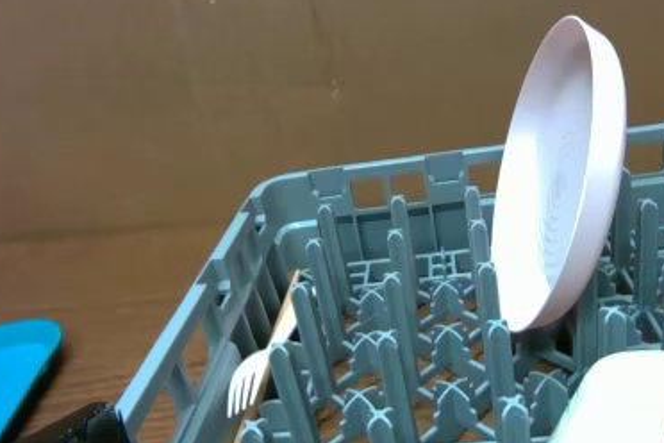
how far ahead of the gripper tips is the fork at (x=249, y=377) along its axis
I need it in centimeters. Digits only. 18.3
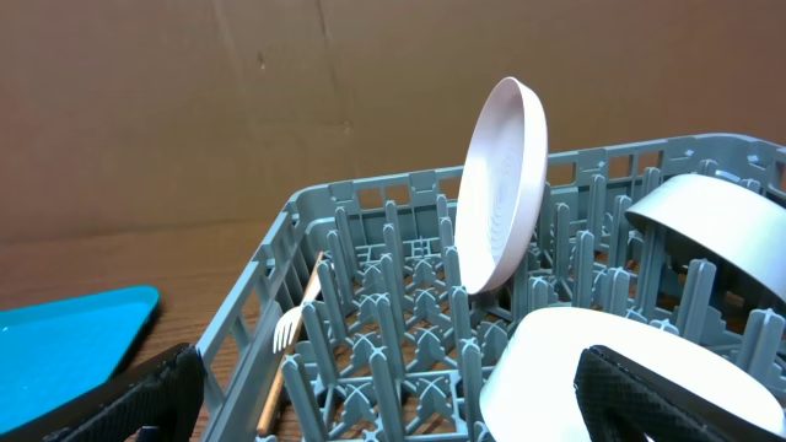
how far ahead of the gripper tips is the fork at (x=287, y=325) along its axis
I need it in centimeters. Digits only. 18.3
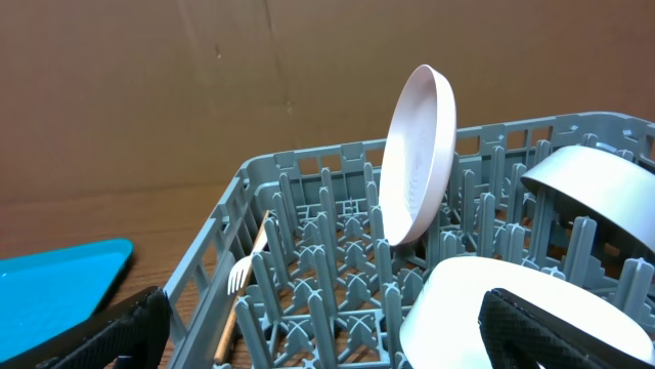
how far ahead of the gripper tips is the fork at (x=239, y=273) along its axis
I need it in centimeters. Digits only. 18.2
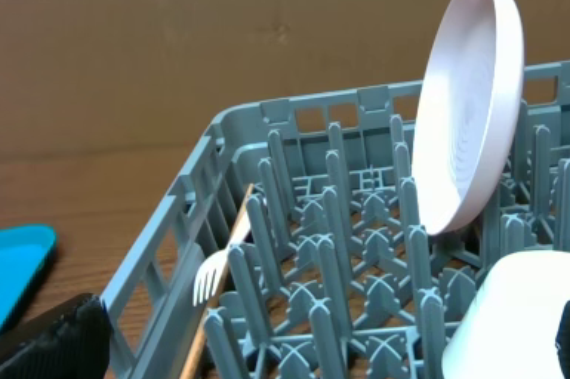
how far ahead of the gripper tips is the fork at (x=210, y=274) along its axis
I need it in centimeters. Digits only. 18.2
